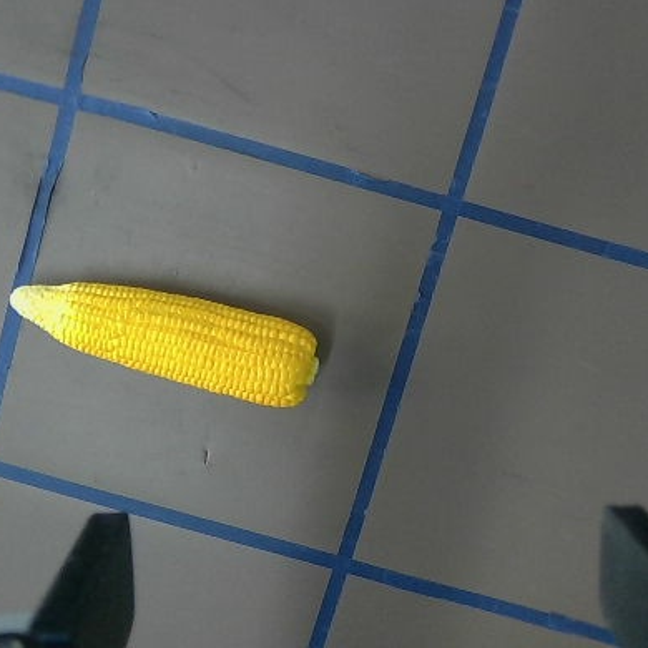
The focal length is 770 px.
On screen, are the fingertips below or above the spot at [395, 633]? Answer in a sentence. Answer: The fingertips appear above the spot at [395, 633] in the frame.
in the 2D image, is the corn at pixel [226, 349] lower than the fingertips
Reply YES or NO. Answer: NO.
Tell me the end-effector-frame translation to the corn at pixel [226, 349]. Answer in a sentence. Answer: The hand-frame displacement from the fingertips to the corn at pixel [226, 349] is 54mm left, 26mm down and 270mm forward.
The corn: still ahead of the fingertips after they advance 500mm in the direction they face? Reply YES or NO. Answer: NO
